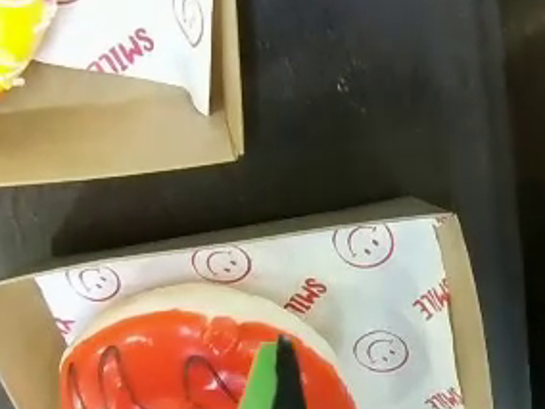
The point at 116,58 is at a depth of 19cm.
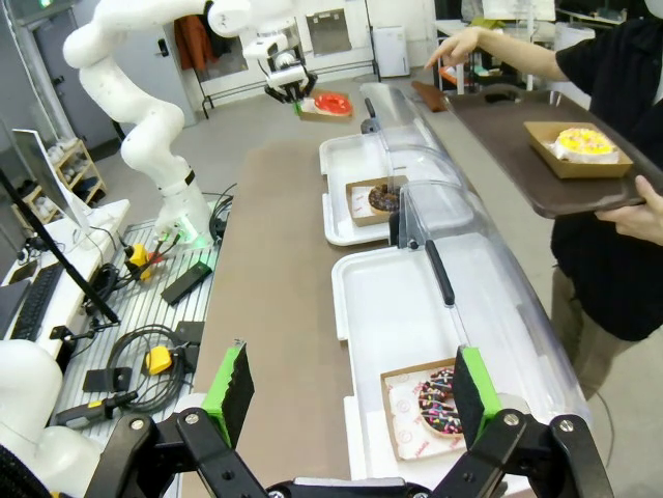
The point at 97,362 is at a depth of 82cm.
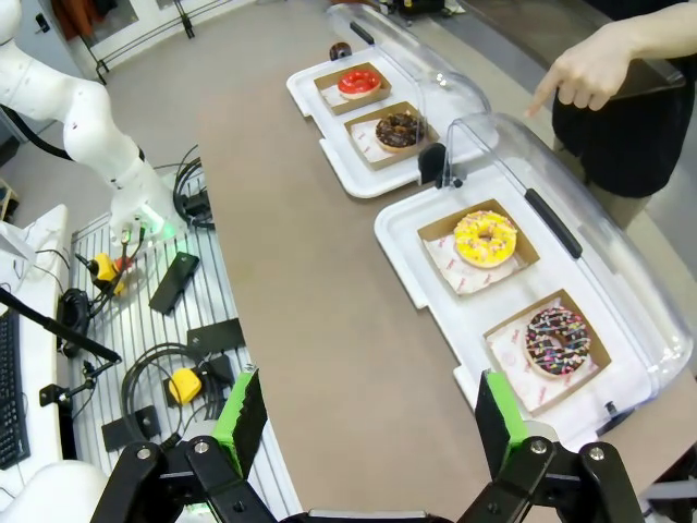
The point at 232,47 is at a depth of 283cm.
